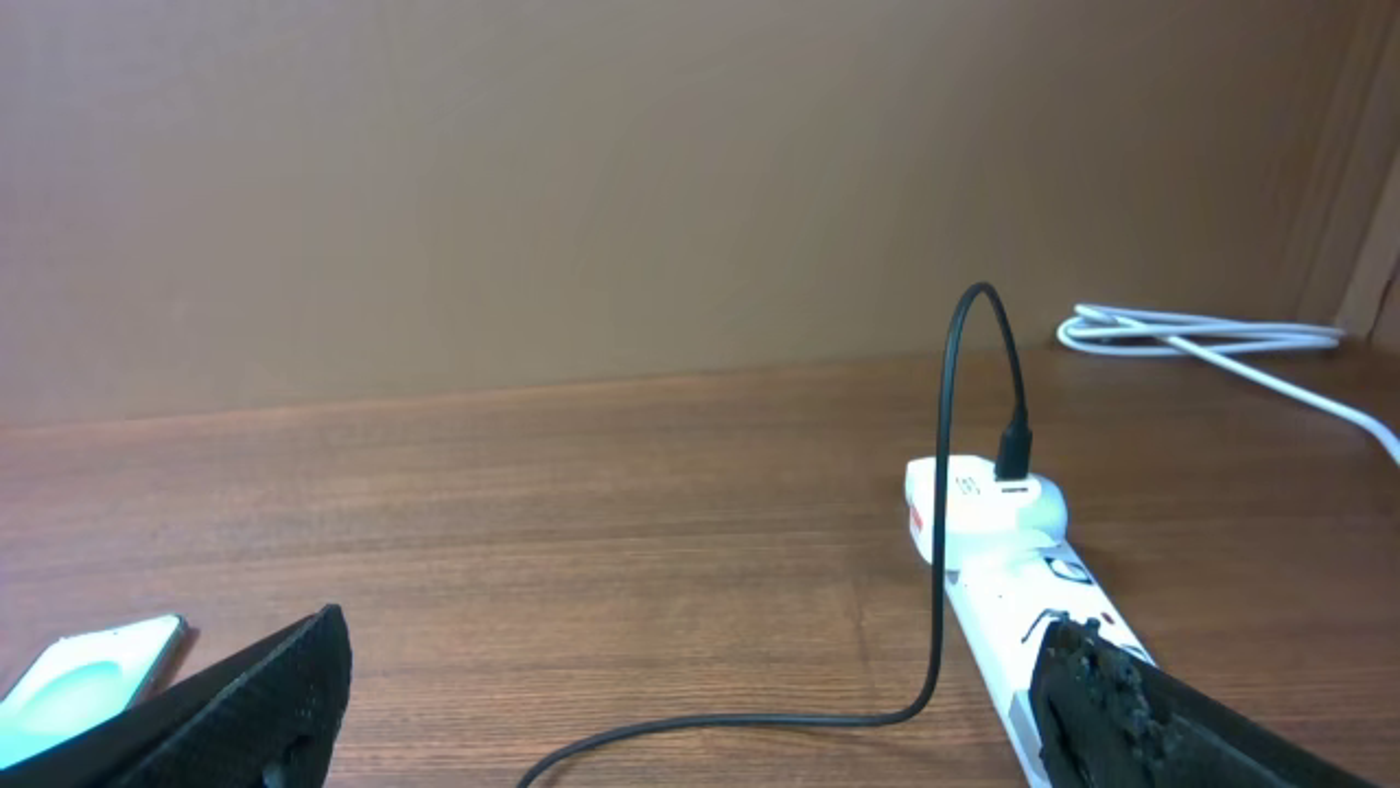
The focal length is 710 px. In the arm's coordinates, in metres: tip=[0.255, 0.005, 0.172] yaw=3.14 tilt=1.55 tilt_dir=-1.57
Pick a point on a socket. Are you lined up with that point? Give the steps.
Socket: pixel (989, 513)
Spot straight below the gripper: below the image
Offset right in the image ≈ 0.127 m
Offset up in the image ≈ 0.203 m
Image right, in the arm's axes = (cos(yaw), sin(yaw)) = (cos(3.14), sin(3.14)) = (-1.000, 0.002)
Image up, in the arm's axes = (-sin(yaw), cos(yaw)) = (-0.002, -1.000)
Move = offset right × image right + offset up × image up = 0.127 × (-1.000, 0.002) + 0.203 × (-0.002, -1.000) = (-0.127, -0.203) m
Target = tip + move = (0.255, 0.005) + (-0.127, -0.203) = (0.128, -0.198) m
Length of the move = √((-0.127)² + (-0.203)²) = 0.239 m
Lined up (within 0.02 m)? 0.239 ≥ 0.02, so no
